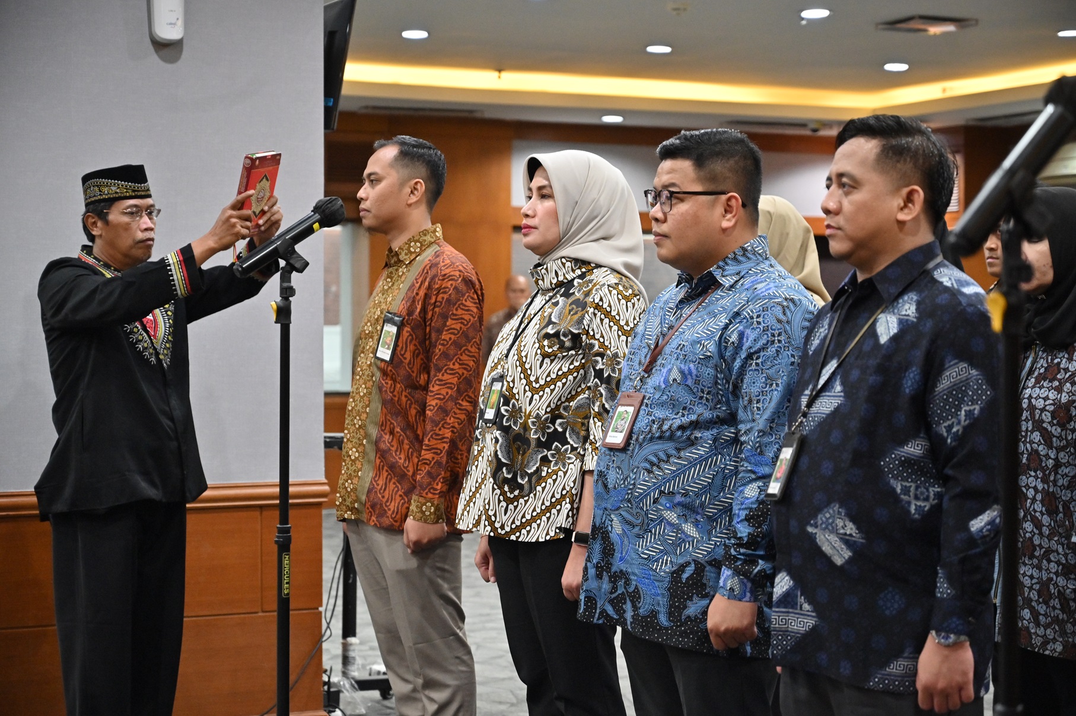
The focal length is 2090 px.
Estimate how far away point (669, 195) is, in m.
3.659
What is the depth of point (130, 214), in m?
5.071
